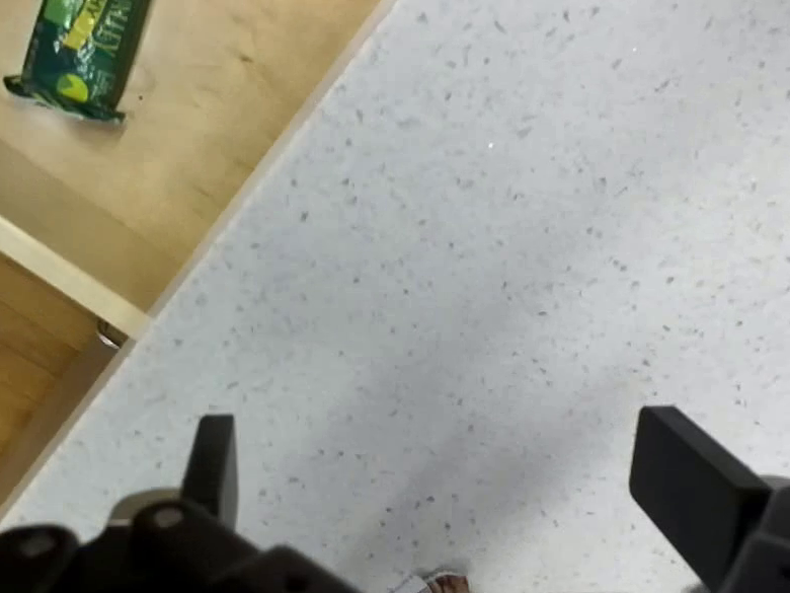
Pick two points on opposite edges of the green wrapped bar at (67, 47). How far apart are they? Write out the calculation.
Actual span ~ 4.5 cm
Endpoints: (30, 39), (133, 63)
Span in the image = sqrt((133 - 30)**2 + (63 - 39)**2) = 106 px
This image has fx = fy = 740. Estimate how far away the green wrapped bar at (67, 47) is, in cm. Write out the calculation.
Depth = focal length * actual span / span in the image = 740 * 4.5 / 106 = 31.4 cm
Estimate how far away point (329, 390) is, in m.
0.255
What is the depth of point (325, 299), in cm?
24.2
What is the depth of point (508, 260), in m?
0.240
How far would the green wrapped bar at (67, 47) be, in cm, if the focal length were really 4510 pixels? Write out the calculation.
Depth = focal length * actual span / span in the image = 4510 * 4.5 / 106 = 191.5 cm
